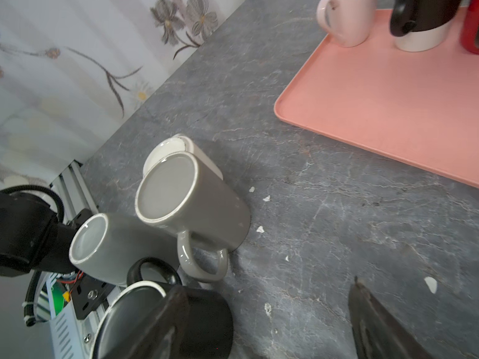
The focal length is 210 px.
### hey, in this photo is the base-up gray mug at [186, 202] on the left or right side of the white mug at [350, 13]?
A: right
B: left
B

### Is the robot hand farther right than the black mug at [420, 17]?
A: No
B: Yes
A

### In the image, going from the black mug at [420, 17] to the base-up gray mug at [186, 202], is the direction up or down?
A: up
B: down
B

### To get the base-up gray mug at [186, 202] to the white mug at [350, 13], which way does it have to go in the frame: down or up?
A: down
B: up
B

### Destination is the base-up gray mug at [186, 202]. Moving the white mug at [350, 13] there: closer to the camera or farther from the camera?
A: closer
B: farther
A

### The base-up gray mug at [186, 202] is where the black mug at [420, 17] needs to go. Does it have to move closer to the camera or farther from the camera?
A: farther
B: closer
B

